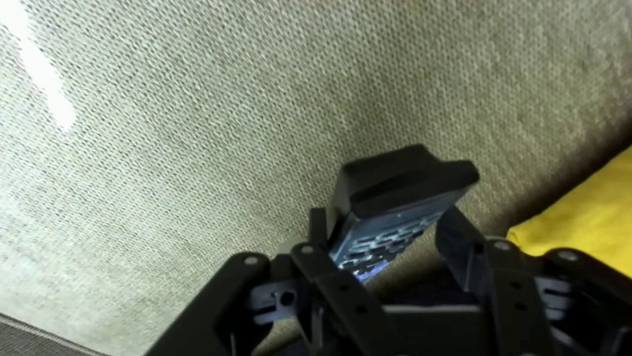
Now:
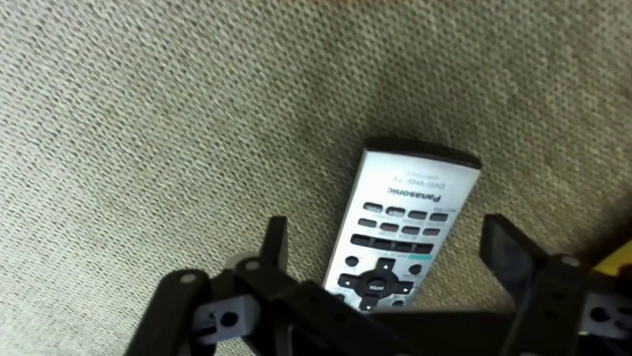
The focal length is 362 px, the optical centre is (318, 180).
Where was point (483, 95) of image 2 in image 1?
[473, 61]
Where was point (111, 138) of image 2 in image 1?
[176, 82]
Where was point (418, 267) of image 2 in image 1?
moved
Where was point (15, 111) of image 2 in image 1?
[100, 56]
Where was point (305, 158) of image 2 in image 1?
[329, 107]
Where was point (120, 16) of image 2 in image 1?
out of view
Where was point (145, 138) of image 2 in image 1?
[203, 83]
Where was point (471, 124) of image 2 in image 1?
[463, 85]
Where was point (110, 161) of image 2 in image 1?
[173, 102]
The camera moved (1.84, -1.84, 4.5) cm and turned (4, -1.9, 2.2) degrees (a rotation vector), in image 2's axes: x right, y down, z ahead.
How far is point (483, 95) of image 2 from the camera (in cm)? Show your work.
In image 1: (473, 61)
Lens distortion: small
With the camera's turn undone = (473, 61) rotated by (-4, 1.9, -2.2) degrees = (480, 81)
Disparity in y = 81 − 95 = -14 px
Pixels from centre = 81 − 180 = -99 px
Depth = (focal length × move down − pixels from centre × move ahead) ÷ disparity = (362 × (-1.84) − (-99) × 4.5) ÷ (-14) = (-666.08 − (-445.5)) ÷ (-14) = -220.58 ÷ (-14) = 15.8 cm
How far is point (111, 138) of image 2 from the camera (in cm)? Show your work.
In image 1: (176, 82)
Lens distortion: small
With the camera's turn undone = (176, 82) rotated by (-4, 1.9, -2.2) degrees = (189, 115)
Disparity in x = 189 − 111 = 78 px
Pixels from centre = 189 − 318 = -129 px
Depth = (focal length × move right − pixels from centre × move ahead) ÷ disparity = (362 × 1.84 − (-129) × 4.5) ÷ 78 = (666.08 − (-580.5)) ÷ 78 = 1246.58 ÷ 78 = 16.0 cm
